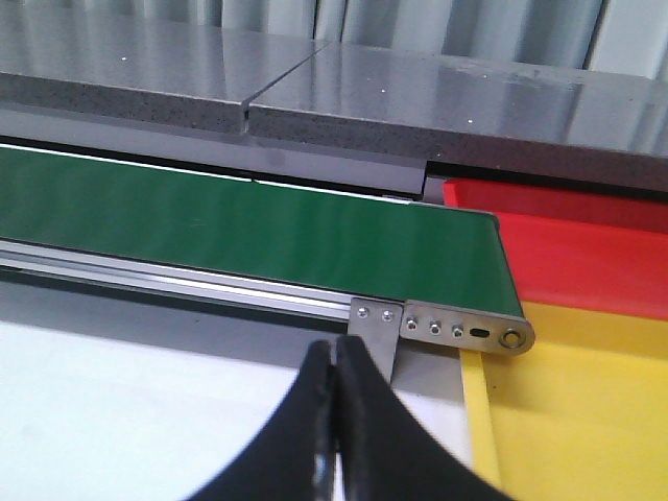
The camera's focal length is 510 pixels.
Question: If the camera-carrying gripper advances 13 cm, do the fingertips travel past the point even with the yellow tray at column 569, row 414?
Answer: no

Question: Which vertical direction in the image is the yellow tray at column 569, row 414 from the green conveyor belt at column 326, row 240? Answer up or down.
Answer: down

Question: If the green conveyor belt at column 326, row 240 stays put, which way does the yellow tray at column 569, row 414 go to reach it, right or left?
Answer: left

